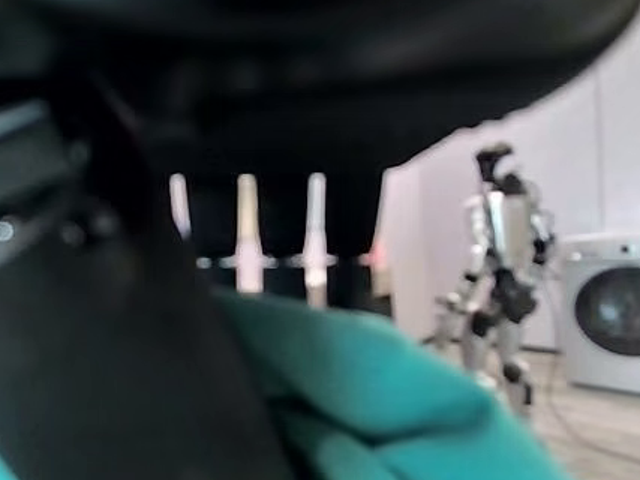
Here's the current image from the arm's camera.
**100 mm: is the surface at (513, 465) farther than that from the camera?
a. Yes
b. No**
b

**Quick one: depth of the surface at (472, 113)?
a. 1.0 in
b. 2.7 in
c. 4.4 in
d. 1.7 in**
b

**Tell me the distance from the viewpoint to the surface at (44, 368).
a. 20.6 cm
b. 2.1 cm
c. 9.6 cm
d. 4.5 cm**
d

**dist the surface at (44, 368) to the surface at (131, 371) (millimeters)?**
9 mm

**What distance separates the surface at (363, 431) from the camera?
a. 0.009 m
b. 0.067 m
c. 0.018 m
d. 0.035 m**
b

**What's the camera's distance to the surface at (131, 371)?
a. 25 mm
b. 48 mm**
b

